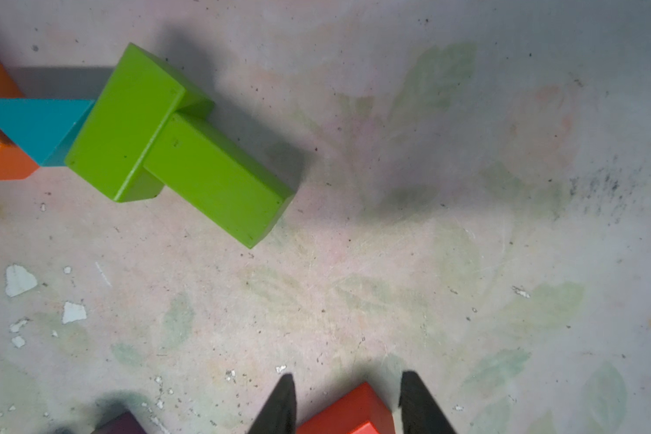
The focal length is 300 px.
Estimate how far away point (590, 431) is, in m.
0.19
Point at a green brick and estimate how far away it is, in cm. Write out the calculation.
Pixel: (147, 142)
Endpoints: (94, 104), (279, 215)
Size in pixels = √((279 - 94)² + (215 - 104)²) = 216 px
Physical size ≈ 9.4 cm
Depth = focal length × physical size / size in pixels = 300 × 9.4 / 216 = 13.1 cm
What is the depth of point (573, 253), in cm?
17.0
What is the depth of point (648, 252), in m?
0.17
